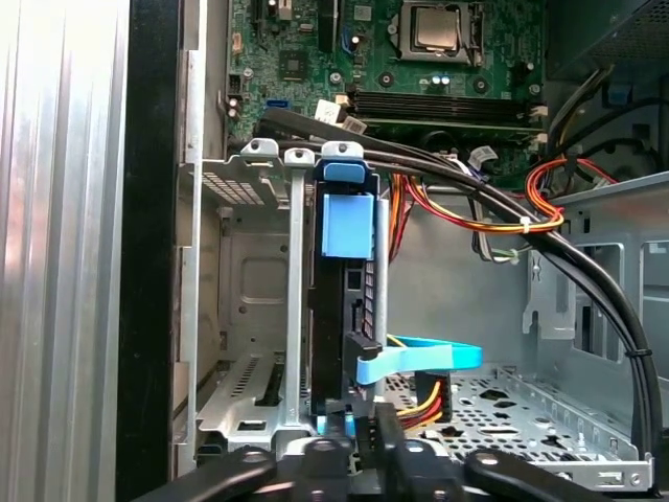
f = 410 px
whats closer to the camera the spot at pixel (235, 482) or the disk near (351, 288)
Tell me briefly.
That's the spot at pixel (235, 482).
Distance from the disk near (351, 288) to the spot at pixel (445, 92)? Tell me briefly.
Somewhere around 21.3 cm.
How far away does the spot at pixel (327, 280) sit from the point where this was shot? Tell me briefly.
The depth is 17.6 cm.
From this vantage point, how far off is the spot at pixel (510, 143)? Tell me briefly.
Roughly 31.5 cm from the viewpoint.
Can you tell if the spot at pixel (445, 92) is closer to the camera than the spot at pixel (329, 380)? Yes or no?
no
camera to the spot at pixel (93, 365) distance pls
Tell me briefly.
It's roughly 31.7 cm from the lens.
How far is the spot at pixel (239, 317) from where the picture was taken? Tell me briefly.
Looks like 32.0 cm.
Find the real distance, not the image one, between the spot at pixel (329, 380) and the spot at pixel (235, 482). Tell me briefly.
It comes to 8.7 cm.
